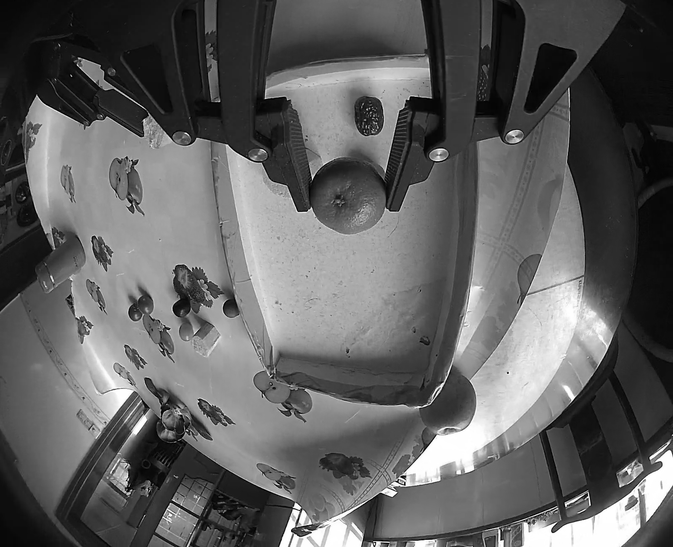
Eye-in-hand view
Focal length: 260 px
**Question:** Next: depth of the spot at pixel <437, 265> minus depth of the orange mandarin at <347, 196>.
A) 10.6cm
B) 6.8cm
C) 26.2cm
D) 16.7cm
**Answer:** A)

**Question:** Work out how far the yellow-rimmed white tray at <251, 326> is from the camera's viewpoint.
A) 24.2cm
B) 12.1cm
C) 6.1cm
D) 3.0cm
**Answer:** A)

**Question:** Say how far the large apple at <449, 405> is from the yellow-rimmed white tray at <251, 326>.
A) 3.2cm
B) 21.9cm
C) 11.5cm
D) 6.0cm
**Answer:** B)

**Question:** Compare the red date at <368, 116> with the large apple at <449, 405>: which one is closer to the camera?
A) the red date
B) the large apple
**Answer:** A)

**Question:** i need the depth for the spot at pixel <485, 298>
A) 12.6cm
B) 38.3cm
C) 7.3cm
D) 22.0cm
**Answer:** D)

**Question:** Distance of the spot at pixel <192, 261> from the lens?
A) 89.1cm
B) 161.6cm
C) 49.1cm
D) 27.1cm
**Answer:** D)

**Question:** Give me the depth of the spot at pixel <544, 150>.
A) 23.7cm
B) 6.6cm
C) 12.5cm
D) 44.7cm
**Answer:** C)

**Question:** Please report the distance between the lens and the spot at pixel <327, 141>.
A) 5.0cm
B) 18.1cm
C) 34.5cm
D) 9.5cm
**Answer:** B)

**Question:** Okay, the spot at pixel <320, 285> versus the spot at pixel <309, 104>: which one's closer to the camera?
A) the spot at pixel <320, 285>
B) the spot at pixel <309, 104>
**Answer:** B)

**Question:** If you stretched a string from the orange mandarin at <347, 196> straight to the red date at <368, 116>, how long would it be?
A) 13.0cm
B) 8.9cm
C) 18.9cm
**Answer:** B)

